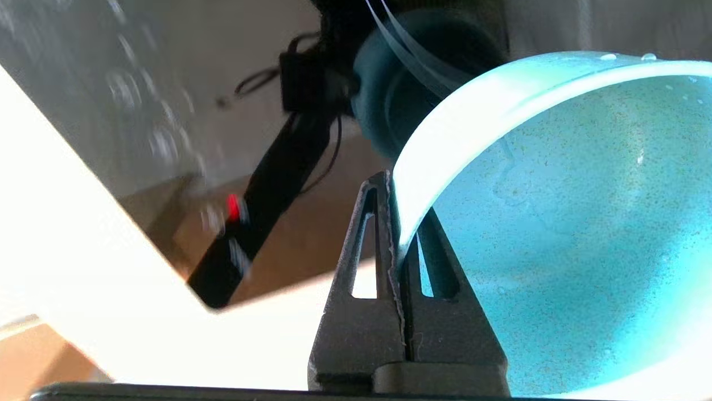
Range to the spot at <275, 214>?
~21.5 cm

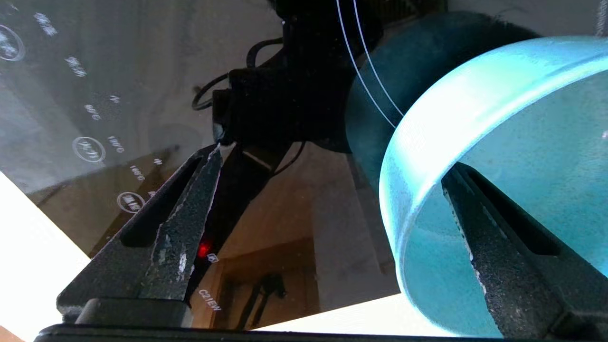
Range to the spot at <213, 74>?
~12.8 cm

